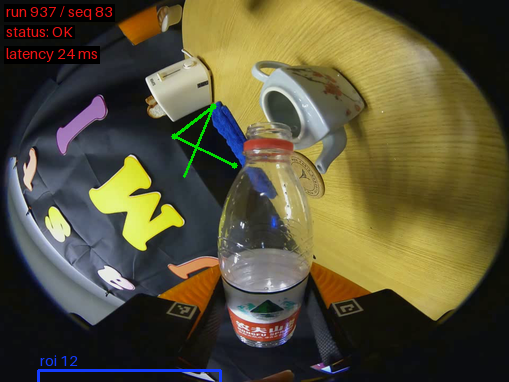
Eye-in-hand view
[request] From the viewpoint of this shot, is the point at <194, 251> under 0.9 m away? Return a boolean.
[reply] True
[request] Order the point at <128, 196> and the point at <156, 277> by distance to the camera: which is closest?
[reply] Going with the point at <128, 196>.
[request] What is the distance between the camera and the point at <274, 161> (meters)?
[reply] 0.083 m or so.
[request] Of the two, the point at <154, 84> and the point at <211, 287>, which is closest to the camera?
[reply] The point at <211, 287>.
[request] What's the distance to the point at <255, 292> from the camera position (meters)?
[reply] 0.075 m from the camera.
